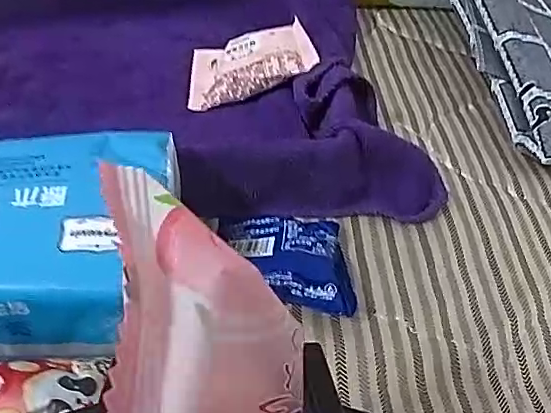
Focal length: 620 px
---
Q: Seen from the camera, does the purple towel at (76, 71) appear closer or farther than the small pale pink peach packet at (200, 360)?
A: farther
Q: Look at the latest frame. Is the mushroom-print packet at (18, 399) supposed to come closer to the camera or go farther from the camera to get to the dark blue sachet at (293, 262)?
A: farther
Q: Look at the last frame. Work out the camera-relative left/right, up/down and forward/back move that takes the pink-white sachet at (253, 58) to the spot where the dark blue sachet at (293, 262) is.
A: right 1.0 centimetres / down 10.8 centimetres / back 9.7 centimetres
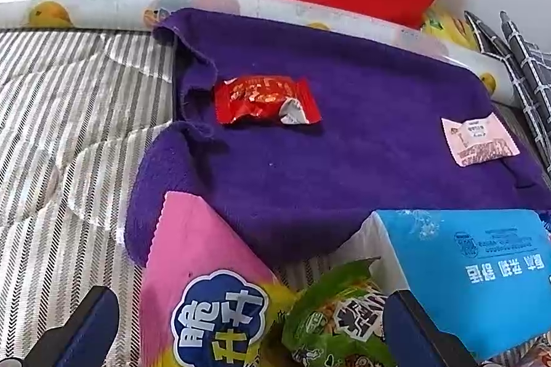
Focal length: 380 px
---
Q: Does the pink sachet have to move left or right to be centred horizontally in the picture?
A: left
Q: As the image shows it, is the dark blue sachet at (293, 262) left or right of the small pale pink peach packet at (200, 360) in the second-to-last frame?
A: right
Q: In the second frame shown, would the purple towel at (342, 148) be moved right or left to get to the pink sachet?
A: right
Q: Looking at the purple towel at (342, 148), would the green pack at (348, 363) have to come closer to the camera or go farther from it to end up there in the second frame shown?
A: farther
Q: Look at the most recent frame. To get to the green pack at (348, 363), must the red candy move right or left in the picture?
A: right
